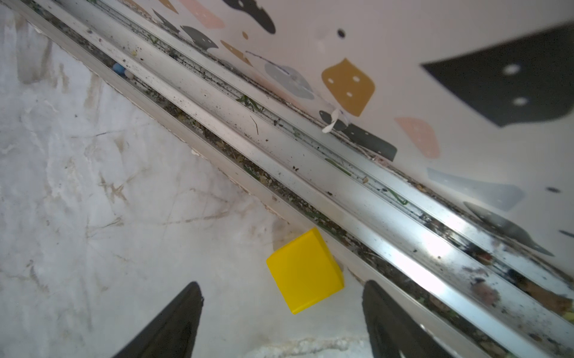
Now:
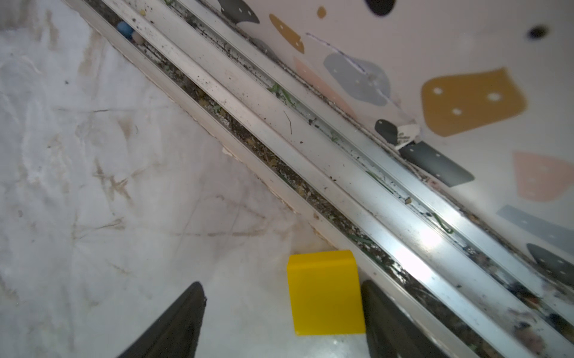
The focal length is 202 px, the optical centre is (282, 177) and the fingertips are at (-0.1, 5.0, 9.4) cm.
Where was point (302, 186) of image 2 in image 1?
[265, 175]
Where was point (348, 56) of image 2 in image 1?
[275, 64]
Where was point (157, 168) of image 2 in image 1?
[145, 173]
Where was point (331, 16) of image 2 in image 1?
[251, 37]
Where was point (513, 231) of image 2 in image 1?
[450, 193]
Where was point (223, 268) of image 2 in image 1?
[199, 247]
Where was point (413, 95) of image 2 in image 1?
[322, 86]
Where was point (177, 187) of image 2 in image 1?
[160, 186]
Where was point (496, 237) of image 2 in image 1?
[444, 202]
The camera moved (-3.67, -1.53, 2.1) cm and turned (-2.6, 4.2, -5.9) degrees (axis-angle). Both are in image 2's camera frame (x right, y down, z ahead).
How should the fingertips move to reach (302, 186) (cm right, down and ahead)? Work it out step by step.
In image 1: (265, 175)
Lens distortion: small
Corrected for the turn = (265, 175) rotated by (2.6, -4.2, 5.9) degrees = (251, 163)
Disparity in x = 251 − 302 = -51 px
Pixels from centre = 251 − 282 = -31 px
Depth = (focal length × move right − pixels from centre × move ahead) ÷ disparity = (202 × (-3.67) − (-31) × 2.1) ÷ (-51) = (-741.34 − (-65.1)) ÷ (-51) = -676.24 ÷ (-51) = 13.3 cm
Right of the camera = (x − centre x) × depth ÷ focal length = (302 − 282) × 13.3 ÷ 202 = 1.3 cm
Down from the camera = (y − centre y) × depth ÷ focal length = (186 − 177) × 13.3 ÷ 202 = 0.6 cm
Offset = (right, down, depth) − fingertips = (1.3, 0.6, 13.3) − (-0.1, 5.0, 9.4) = (1.4, -4.4, 3.9) cm
Between the fingers? no
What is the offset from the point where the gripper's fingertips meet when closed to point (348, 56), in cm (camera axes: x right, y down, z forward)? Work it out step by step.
In image 1: (275, 64)
Lens distortion: small
Corrected for the turn = (275, 64) rotated by (2.6, -4.2, 5.9) degrees = (272, 50)
Disparity in x = 272 − 348 = -76 px
Pixels from centre = 272 − 282 = -10 px
Depth = (focal length × move right − pixels from centre × move ahead) ÷ disparity = (202 × (-3.67) − (-10) × 2.1) ÷ (-76) = (-741.34 − (-21)) ÷ (-76) = -720.34 ÷ (-76) = 9.5 cm
Right of the camera ≈ 3.1 cm
Down from the camera ≈ -5.3 cm
Offset = (right, down, depth) − fingertips = (3.1, -5.3, 9.5) − (-0.1, 5.0, 9.4) = (3.2, -10.3, 0.1) cm
Between the fingers? no
